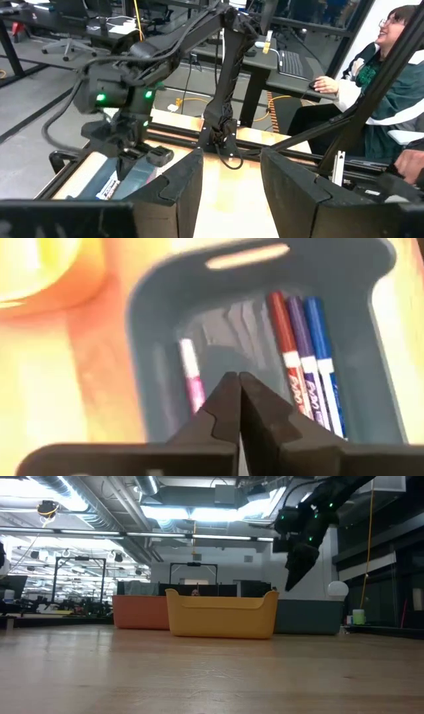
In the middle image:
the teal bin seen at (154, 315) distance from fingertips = 3.0 inches
